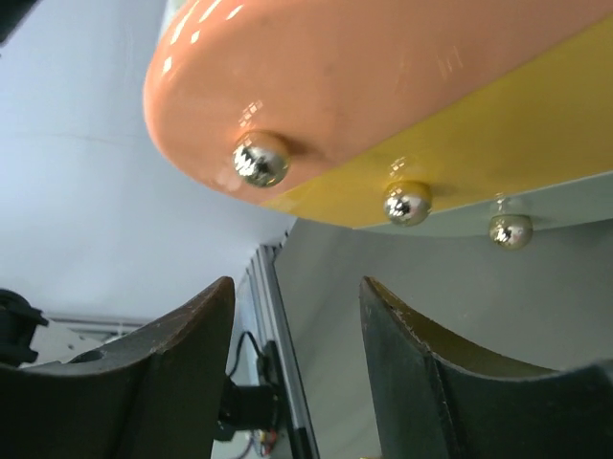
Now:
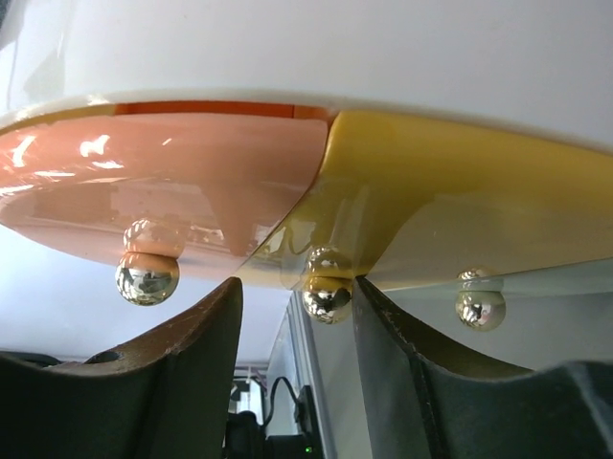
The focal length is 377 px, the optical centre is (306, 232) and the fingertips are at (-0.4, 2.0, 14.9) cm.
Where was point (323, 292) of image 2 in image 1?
[406, 197]
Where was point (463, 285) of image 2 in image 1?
[498, 208]
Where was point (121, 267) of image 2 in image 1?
[239, 150]
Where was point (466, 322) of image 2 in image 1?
[498, 242]
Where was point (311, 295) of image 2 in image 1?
[396, 198]
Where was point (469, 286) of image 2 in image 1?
[504, 209]
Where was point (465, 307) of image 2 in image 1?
[499, 229]
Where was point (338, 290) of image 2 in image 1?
[420, 195]
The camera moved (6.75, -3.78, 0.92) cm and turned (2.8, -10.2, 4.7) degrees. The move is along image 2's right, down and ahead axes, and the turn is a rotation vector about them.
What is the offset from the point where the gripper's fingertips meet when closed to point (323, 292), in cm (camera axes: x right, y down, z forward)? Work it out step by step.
In image 1: (406, 197)
Lens distortion: small
With the camera's turn undone = (406, 197) rotated by (-2.8, 10.2, -4.7) degrees = (479, 202)
Parallax in x = 479 - 323 = 156 px
Pixels from centre = 479 - 306 = 173 px
Depth = (focal length × move right - pixels from centre × move ahead) / parallax = (377 × 6.75 - 173 × 0.92) / 156 = (2544.75 - 159.16) / 156 = 2385.59 / 156 = 15.3 cm
Right of the camera = (x - centre x) × depth / focal length = (323 - 306) × 15.3 / 377 = 0.7 cm
Down from the camera = (y - centre y) × depth / focal length = (292 - 232) × 15.3 / 377 = 2.4 cm
From the fingertips = (right, down, depth) - fingertips = (0.7, 2.4, 15.3) - (-0.4, 2.0, 14.9) = (1.1, 0.4, 0.4) cm
Between the fingers? yes
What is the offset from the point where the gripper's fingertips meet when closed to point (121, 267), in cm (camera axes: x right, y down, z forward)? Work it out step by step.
In image 1: (239, 150)
Lens distortion: small
With the camera's turn undone = (239, 150) rotated by (-2.8, 10.2, -4.7) degrees = (301, 173)
Parallax in x = 301 - 121 = 180 px
Pixels from centre = 301 - 306 = -5 px
Depth = (focal length × move right - pixels from centre × move ahead) / parallax = (377 × 6.75 - (-5) × 0.92) / 180 = (2544.75 - (-4.6)) / 180 = 2549.35 / 180 = 14.2 cm
Right of the camera = (x - centre x) × depth / focal length = (121 - 306) × 14.2 / 377 = -7.0 cm
Down from the camera = (y - centre y) × depth / focal length = (267 - 232) × 14.2 / 377 = 1.3 cm
From the fingertips = (right, down, depth) - fingertips = (-7.0, 1.3, 14.2) - (-0.4, 2.0, 14.9) = (-6.6, -0.7, -0.7) cm
Between the fingers? no
